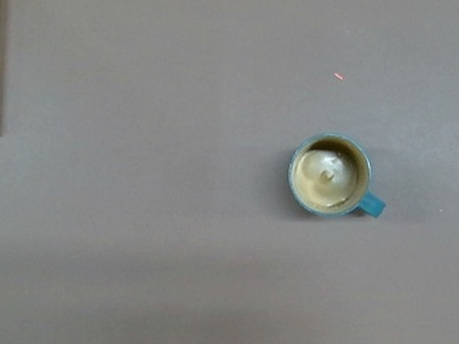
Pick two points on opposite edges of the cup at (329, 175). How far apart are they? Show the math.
True size: about 9.2 cm
Edges: (289, 175), (370, 175)
Apparent size = 370 - 289 = 81 px
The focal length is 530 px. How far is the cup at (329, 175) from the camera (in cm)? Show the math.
Distance = focal length * true size / apparent size = 530 * 9.2 / 81 = 60.2 cm
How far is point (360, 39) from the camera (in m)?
0.603
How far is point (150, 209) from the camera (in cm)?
62.3
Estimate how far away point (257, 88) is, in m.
0.612
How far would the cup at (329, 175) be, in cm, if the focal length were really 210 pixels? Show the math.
Distance = focal length * true size / apparent size = 210 * 9.2 / 81 = 23.9 cm
